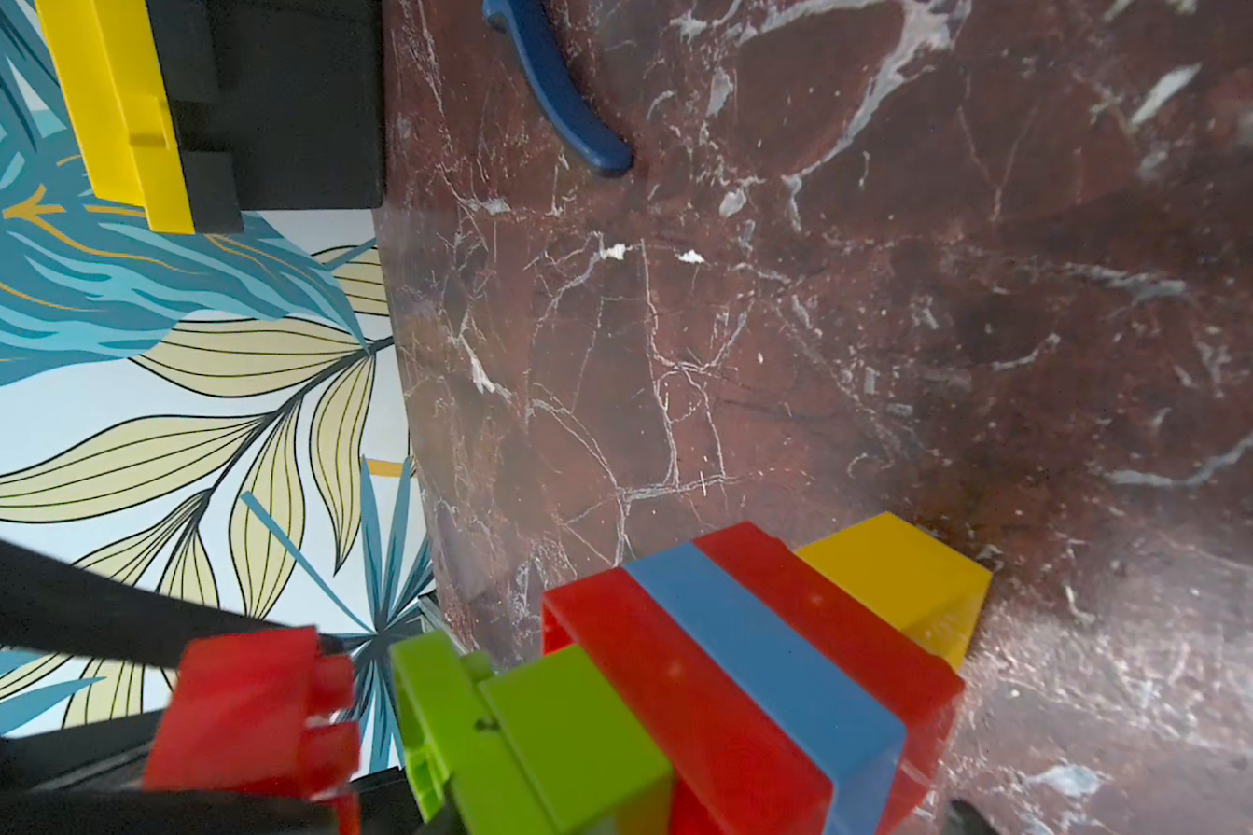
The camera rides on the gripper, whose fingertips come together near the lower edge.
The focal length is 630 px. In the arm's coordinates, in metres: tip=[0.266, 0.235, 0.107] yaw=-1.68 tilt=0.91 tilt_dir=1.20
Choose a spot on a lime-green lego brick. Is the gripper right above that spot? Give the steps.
Lime-green lego brick: pixel (596, 765)
Spot straight below the gripper: (707, 832)
Error right in the picture ≈ -0.014 m
Error up in the picture ≈ 0.009 m
Picture right, in the arm's axes = (cos(yaw), sin(yaw)) = (cos(-1.68), sin(-1.68)) = (-0.109, -0.994)
Picture up, in the arm's axes = (-sin(yaw), cos(yaw)) = (0.994, -0.109)
Move = error right * picture right + error up * picture up = -0.014 * (-0.109, -0.994) + 0.009 * (0.994, -0.109) = (0.010, 0.013) m
Goal = tip + move = (0.266, 0.235) + (0.010, 0.013) = (0.276, 0.248) m
Length of the move = sqrt(0.010^2 + 0.013^2) = 0.016 m
Lined up (within 0.02 m)? 0.016 < 0.02, so yes
